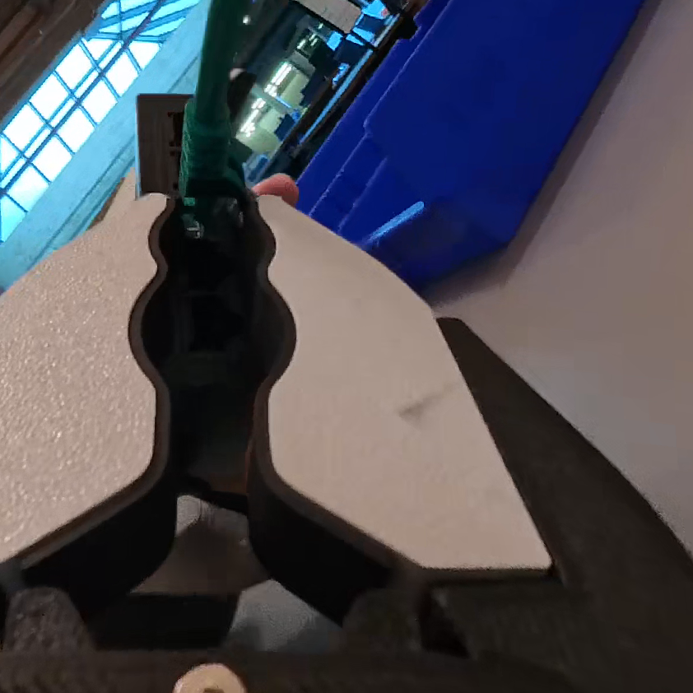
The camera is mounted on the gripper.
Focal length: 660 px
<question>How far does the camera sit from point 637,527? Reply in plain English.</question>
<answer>Somewhere near 3.1 in.</answer>
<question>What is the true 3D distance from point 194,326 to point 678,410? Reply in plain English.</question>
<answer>It's about 5.5 in.</answer>
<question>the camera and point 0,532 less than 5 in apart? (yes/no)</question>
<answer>Yes</answer>
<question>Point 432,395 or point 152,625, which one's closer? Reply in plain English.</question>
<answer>It looks like point 432,395 is nearer.</answer>
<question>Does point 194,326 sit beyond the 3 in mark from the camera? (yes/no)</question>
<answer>Yes</answer>
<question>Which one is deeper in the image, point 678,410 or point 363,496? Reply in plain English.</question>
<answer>Point 678,410 is the farther one.</answer>
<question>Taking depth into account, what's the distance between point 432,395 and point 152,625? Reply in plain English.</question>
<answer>The distance is about 7.2 in.</answer>
